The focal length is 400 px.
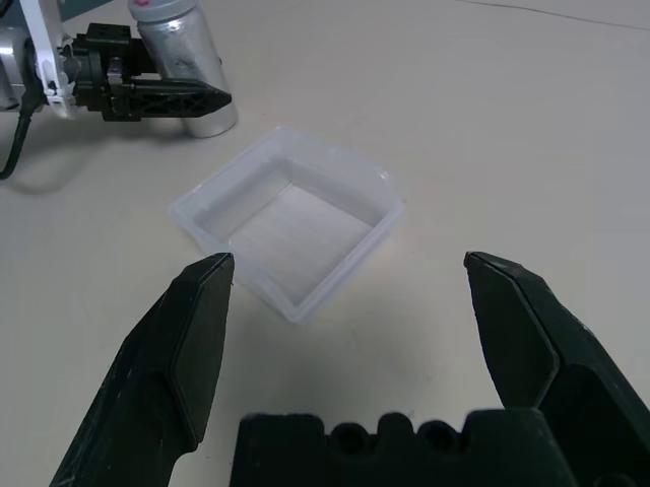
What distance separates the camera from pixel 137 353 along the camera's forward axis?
81mm

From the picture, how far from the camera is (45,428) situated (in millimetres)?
216

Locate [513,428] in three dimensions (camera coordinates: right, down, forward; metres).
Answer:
(0.029, 0.028, 0.060)

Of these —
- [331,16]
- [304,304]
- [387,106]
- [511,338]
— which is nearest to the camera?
[511,338]

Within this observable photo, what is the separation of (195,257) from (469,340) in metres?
0.187

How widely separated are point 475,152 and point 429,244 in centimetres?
10.1

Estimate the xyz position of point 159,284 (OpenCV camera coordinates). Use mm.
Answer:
(-109, 28, 273)

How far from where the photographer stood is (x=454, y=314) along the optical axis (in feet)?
0.742

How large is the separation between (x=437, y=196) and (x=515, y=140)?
3.44 inches

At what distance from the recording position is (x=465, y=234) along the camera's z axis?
261 millimetres

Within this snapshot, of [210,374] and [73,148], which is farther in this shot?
[73,148]

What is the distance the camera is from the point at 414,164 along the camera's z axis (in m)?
0.313

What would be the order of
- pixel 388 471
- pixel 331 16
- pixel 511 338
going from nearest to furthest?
1. pixel 388 471
2. pixel 511 338
3. pixel 331 16

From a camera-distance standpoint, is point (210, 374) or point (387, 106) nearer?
point (210, 374)

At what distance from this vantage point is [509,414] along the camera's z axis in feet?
0.204

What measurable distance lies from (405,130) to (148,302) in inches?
9.62

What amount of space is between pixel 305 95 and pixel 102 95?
18.5 centimetres

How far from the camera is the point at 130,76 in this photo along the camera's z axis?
1.068ft

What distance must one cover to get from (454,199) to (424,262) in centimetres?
6.0

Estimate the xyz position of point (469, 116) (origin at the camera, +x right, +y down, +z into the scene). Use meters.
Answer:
(0.129, -0.109, 0.342)

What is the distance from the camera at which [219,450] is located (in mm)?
196

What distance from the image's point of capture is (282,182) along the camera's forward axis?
319 millimetres

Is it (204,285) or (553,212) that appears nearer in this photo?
(204,285)
